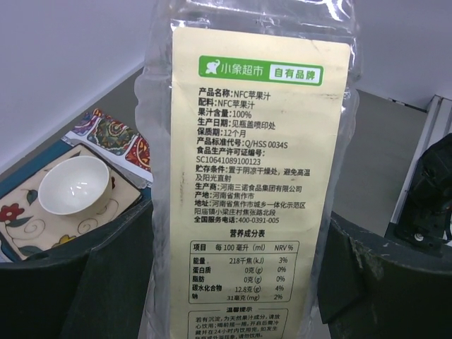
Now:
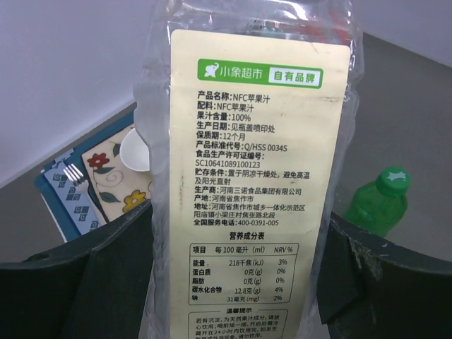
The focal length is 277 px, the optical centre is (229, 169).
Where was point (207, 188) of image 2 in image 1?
moved
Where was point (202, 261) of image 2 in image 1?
moved
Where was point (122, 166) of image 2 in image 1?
[42, 213]
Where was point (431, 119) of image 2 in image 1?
hidden
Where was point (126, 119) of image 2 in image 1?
[37, 162]
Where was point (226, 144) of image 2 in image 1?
moved
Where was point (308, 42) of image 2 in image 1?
moved
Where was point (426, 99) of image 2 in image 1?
hidden
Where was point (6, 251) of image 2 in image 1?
out of view
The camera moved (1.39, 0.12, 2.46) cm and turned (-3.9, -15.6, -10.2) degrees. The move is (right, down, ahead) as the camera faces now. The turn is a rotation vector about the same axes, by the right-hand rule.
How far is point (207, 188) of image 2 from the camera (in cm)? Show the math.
Match in image 1: it moved, so can't triangulate
Depth by eye ≈ 8.6 cm
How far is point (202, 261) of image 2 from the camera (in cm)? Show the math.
Match in image 1: it moved, so can't triangulate
Depth by eye ≈ 9.4 cm
